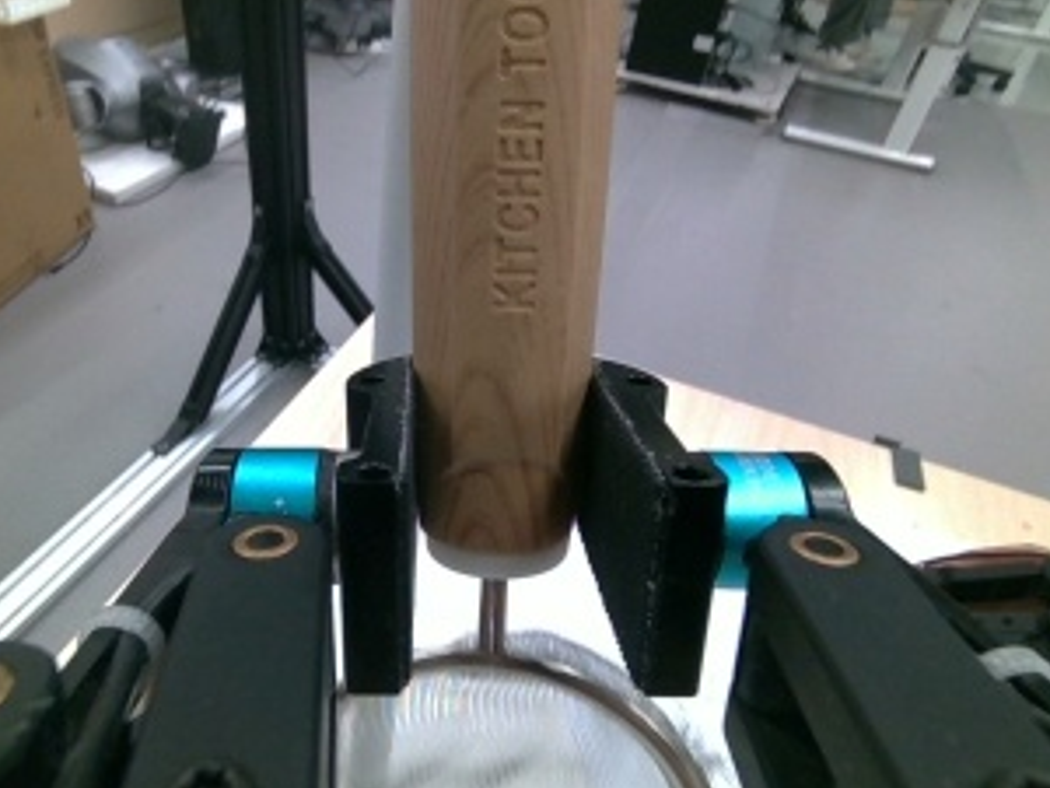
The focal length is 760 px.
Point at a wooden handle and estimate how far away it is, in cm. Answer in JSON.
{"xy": [512, 26], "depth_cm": 8.1}
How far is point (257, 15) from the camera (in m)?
1.136
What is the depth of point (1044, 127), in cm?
306.5
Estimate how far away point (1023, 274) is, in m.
2.093
